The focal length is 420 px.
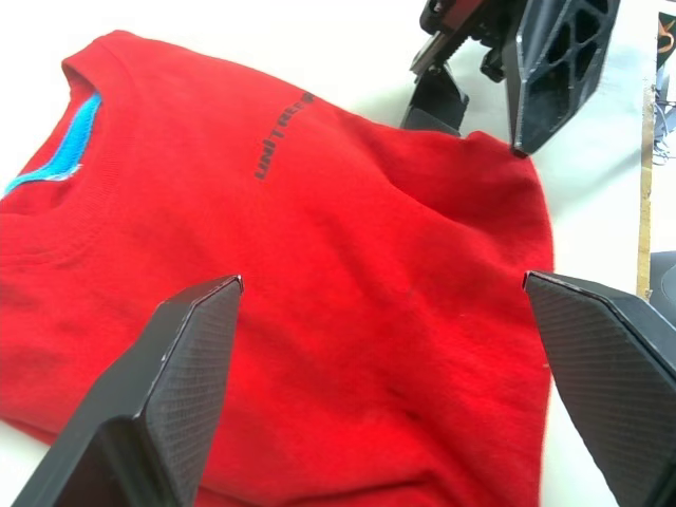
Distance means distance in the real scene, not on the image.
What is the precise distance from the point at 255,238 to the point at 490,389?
0.106m

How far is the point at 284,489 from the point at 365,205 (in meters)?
0.110

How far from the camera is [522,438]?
0.432ft

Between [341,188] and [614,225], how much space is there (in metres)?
0.124

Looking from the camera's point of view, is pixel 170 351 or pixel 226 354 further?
pixel 226 354

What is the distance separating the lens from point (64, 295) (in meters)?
0.168

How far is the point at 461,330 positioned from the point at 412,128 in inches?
4.07

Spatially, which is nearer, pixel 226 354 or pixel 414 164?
pixel 226 354

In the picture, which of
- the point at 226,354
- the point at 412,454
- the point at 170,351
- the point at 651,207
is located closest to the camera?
the point at 170,351

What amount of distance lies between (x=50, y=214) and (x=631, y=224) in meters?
0.261

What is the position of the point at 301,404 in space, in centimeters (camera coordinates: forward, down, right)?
(14.9, 5.4, -1.3)

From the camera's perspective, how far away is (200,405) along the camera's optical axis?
72 millimetres

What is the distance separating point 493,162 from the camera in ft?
0.585

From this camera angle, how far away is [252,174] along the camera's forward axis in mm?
188

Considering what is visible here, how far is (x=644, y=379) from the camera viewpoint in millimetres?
62

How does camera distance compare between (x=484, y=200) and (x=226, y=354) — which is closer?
(x=226, y=354)

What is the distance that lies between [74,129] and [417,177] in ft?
0.556

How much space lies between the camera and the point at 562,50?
0.128 metres

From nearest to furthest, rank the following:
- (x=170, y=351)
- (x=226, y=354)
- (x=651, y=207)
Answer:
(x=170, y=351), (x=226, y=354), (x=651, y=207)

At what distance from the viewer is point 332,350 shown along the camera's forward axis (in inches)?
6.20

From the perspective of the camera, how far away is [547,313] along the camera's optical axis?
0.093 metres

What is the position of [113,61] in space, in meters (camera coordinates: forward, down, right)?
(0.219, -0.101, -0.119)

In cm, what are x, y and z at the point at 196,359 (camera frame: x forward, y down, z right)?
(7.2, 1.9, -2.4)
